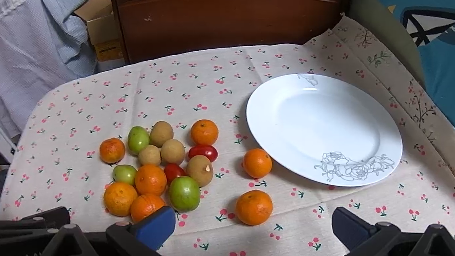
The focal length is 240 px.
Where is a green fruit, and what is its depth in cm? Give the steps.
Position in the image: (185, 193)
Edges: (184, 176), (184, 212)
Span in pixels = 212 - 176 = 36 px
True span: about 3.3 cm
Distance = focal length * true span / span in pixels = 240 * 3.3 / 36 = 22.0 cm
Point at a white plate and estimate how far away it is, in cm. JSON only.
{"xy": [325, 128], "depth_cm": 29.8}
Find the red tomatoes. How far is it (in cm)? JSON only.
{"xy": [203, 152], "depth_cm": 25.0}
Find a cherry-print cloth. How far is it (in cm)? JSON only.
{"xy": [93, 102], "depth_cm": 32.2}
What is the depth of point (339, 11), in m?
0.404
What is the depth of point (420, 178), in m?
0.252
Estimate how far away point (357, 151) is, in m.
0.274
